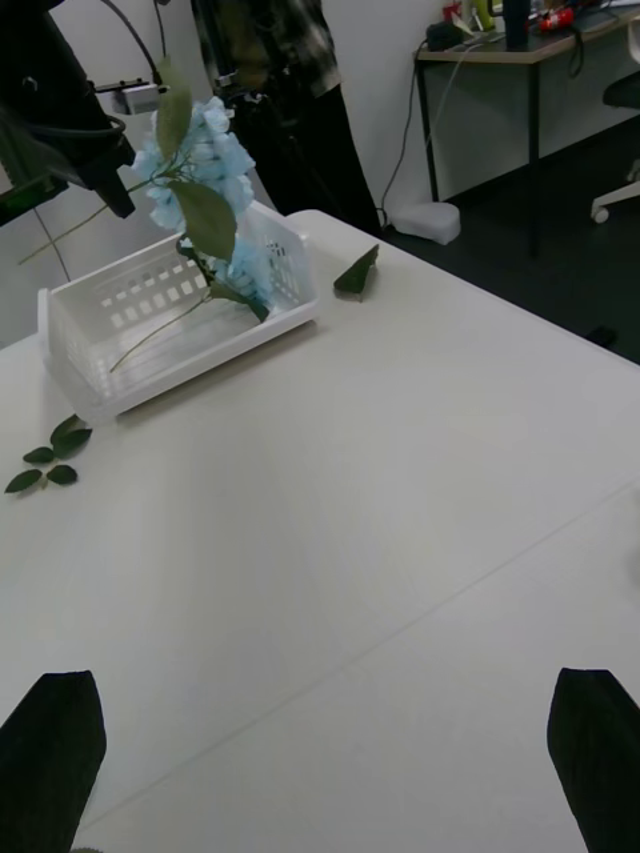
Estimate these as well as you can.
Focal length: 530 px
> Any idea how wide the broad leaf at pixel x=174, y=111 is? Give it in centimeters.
3.5 cm, roughly.
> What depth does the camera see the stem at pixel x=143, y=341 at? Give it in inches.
It's roughly 32.4 in from the lens.
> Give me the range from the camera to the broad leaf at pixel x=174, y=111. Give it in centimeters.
About 58.5 cm.
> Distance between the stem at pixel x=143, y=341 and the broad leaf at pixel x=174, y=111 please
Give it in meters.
Estimated: 0.344 m.
